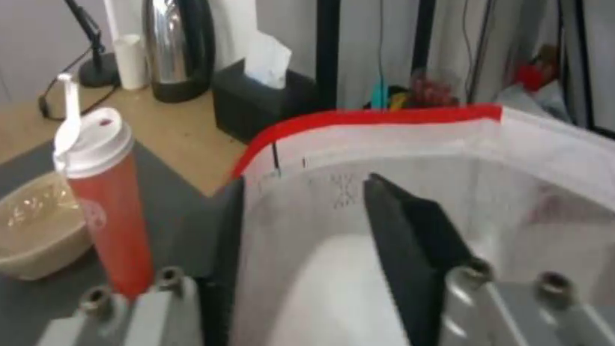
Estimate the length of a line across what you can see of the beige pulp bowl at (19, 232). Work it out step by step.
True size ≈ 12.6 cm
Edges: (2, 199), (42, 276)
Size in pixels = √((42 - 2)² + (276 - 199)²) = 87 px
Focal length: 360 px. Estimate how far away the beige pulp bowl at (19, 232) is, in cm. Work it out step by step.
Distance = focal length × true size / size in pixels = 360 × 12.6 / 87 = 52.1 cm
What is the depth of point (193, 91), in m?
0.921
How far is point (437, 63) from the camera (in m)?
1.541
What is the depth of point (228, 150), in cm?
75.7
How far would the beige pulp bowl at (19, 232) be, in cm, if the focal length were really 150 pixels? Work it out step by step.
Distance = focal length × true size / size in pixels = 150 × 12.6 / 87 = 21.7 cm
